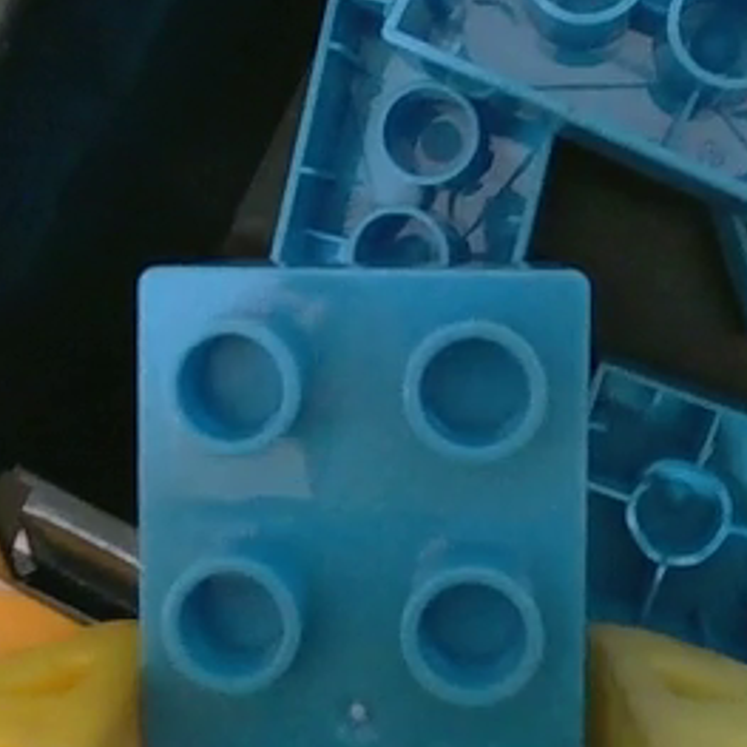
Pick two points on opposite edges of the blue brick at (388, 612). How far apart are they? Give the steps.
Physical size ≈ 3.2 cm
Opposite edges: (143, 611), (584, 614)
Apparent size = sqrt((584 - 143)^2 + (614 - 611)^2) = 441 px
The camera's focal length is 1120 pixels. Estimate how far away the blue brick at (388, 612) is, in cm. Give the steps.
Distance from the camera = focal length * physical size / apparent size = 1120 * 3.2 / 441 = 8.1 cm
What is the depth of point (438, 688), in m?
0.076
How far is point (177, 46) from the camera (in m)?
0.126
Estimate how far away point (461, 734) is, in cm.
8.0
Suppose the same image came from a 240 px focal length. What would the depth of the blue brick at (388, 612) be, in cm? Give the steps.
Distance from the camera = focal length * physical size / apparent size = 240 * 3.2 / 441 = 1.7 cm
